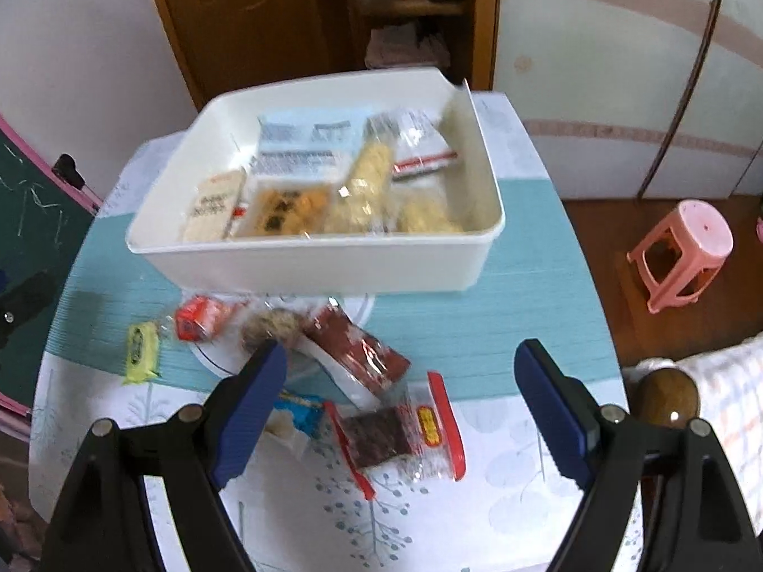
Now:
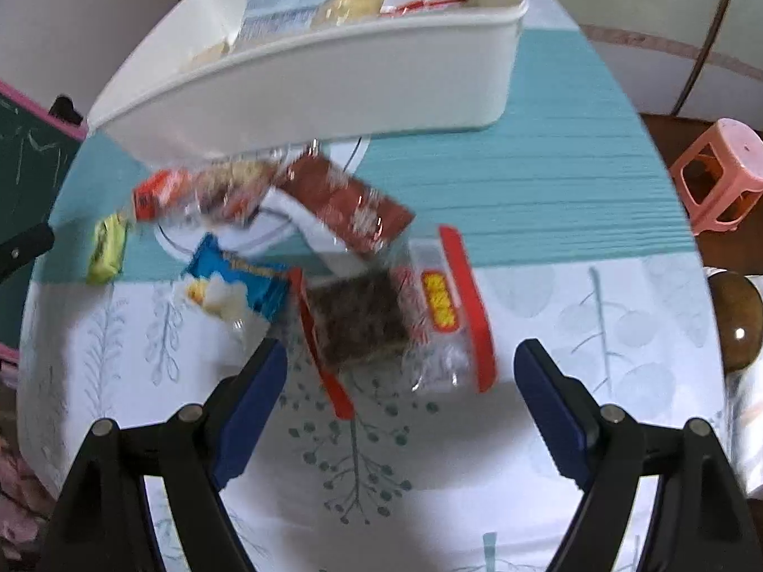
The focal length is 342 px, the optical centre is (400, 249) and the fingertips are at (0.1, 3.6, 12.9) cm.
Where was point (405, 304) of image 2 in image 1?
[407, 429]
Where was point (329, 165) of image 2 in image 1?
[347, 323]
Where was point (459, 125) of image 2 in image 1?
[445, 290]
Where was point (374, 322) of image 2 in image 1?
[388, 442]
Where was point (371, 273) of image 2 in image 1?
[384, 410]
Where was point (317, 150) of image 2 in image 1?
[338, 310]
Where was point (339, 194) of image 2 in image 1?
[356, 347]
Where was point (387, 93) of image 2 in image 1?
[392, 274]
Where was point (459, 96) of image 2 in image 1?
[445, 275]
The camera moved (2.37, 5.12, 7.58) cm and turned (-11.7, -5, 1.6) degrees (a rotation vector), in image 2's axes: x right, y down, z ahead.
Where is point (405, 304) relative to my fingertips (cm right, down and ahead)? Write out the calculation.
Match in image 1: (407, 429)
Lens distortion: too large to triangulate
Depth by eye ≈ 14.5 cm
Right of the camera = (x − centre x) × depth / focal length = (405 − 400) × 14.5 / 342 = 0.2 cm
Down from the camera = (y − centre y) × depth / focal length = (304 − 249) × 14.5 / 342 = 2.3 cm
From the fingertips = (right, down, depth) − fingertips = (0.2, 2.3, 14.5) − (0.1, 3.6, 12.9) = (0.1, -1.3, 1.6) cm
Between the fingers? no
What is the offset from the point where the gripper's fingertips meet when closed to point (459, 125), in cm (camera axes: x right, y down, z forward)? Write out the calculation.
Match in image 1: (445, 290)
Lens distortion: too large to triangulate
Depth by eye ≈ 19.5 cm
Right of the camera ≈ 3.6 cm
Down from the camera ≈ -7.5 cm
From the fingertips = (right, down, depth) − fingertips = (3.6, -7.5, 19.5) − (0.1, 3.6, 12.9) = (3.5, -11.1, 6.6) cm
Between the fingers? no
